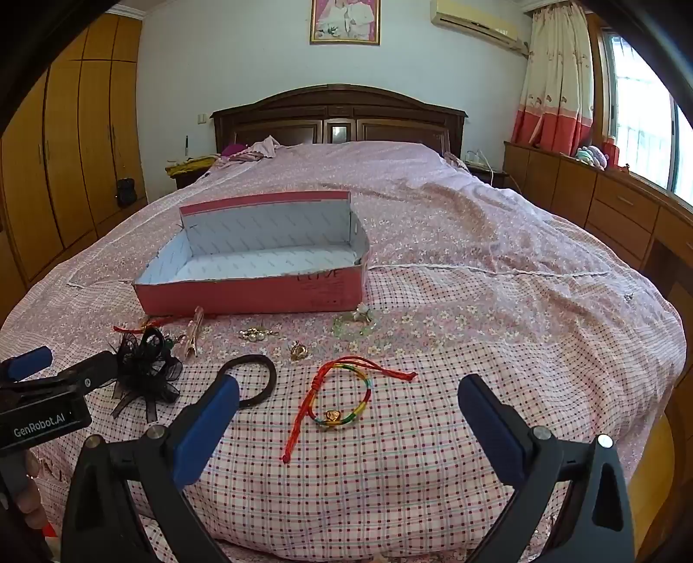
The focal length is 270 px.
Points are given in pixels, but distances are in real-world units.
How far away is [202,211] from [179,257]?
0.08 meters

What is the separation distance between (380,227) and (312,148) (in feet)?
4.55

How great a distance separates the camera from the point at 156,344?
19.3cm

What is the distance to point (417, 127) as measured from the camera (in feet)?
5.58

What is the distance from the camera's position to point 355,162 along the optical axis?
122.4 centimetres

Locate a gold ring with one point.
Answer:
[299, 350]

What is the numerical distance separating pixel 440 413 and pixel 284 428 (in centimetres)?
10.7

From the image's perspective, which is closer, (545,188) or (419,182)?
(419,182)

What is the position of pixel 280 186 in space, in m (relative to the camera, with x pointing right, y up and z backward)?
(-0.205, 0.348, -0.745)

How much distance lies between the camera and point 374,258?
1.195ft

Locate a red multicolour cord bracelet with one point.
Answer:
[342,399]

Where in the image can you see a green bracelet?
(355, 323)

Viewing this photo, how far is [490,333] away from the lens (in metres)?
0.23

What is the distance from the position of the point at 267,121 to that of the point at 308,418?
2.19 metres

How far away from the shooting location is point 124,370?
16.0 cm

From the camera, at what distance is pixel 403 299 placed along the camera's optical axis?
0.929 feet

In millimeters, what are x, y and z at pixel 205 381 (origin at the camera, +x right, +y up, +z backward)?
(-120, -68, -195)

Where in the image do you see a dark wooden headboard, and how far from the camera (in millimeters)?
(338, 117), 1706 millimeters

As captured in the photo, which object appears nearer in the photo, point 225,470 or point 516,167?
point 225,470

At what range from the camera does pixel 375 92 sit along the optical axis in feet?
5.22

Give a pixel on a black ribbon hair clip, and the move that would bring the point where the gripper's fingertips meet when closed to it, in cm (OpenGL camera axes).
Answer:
[145,368], offset (-16.6, -1.9, -3.8)

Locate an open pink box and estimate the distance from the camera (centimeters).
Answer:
[243,299], 25.6 centimeters

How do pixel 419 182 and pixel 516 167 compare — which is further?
pixel 516 167
